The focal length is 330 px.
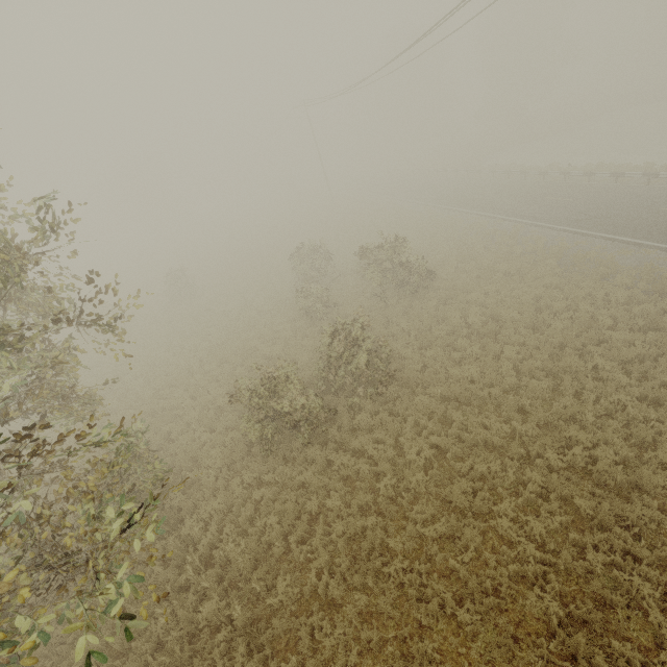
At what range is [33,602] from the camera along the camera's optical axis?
9719 millimetres

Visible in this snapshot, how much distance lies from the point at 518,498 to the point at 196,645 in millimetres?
8265

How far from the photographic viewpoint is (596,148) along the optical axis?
33969 millimetres

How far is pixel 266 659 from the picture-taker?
712 cm

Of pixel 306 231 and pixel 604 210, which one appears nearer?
pixel 604 210

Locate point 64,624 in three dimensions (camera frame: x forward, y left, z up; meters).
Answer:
(8.95, 7.23, -7.81)

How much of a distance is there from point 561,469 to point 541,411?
1.80 m

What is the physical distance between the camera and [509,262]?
1803cm

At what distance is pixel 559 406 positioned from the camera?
970cm

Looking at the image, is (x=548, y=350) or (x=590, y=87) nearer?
(x=548, y=350)

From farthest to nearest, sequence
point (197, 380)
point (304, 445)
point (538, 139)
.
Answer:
point (538, 139) → point (197, 380) → point (304, 445)

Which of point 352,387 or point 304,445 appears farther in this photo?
point 352,387

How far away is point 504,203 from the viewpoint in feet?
83.6

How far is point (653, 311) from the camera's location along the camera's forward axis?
11414 mm

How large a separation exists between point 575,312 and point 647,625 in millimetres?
9863

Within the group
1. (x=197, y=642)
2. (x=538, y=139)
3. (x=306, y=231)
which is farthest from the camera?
(x=538, y=139)

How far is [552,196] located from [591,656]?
85.9 feet

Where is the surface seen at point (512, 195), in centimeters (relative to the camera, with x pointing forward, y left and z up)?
(2653, -1422, 1099)

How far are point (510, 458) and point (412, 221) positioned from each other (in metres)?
24.3

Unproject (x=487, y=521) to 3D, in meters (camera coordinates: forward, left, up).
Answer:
(8.10, -3.73, -4.57)
